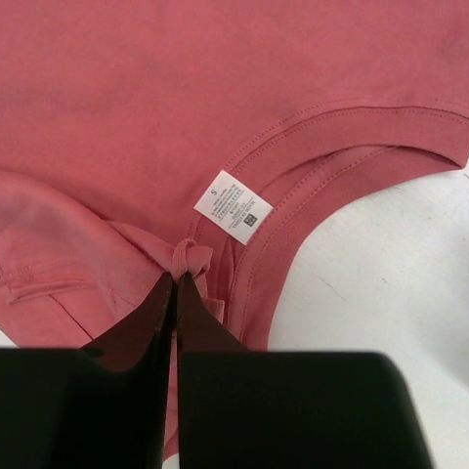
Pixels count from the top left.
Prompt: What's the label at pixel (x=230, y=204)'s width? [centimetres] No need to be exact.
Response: Approximately 3 centimetres

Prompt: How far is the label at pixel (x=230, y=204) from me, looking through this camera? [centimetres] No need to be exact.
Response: Approximately 21 centimetres

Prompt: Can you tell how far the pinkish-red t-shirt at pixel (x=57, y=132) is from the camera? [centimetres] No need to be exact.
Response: Approximately 22 centimetres

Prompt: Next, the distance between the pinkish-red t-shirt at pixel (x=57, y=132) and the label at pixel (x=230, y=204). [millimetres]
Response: Approximately 107 millimetres

